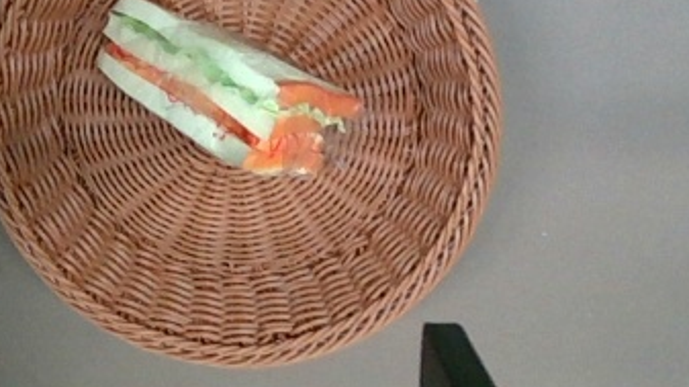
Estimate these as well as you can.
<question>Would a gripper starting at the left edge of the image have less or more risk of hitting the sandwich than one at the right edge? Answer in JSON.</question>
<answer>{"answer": "more"}</answer>
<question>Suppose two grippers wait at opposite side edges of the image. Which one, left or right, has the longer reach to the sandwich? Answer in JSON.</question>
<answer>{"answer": "right"}</answer>
